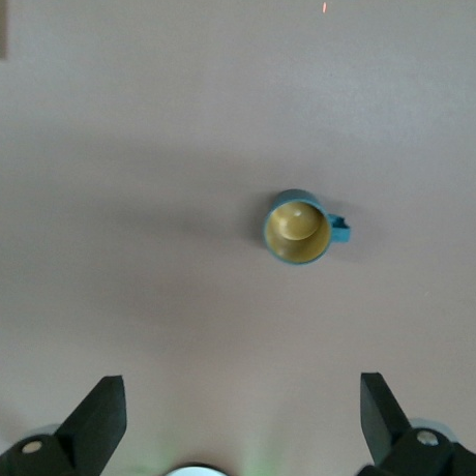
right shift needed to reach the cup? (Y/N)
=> Y
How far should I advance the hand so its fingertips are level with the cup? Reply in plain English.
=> 401 mm ahead.
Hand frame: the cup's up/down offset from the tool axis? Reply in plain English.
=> 19 mm up in the wrist view.
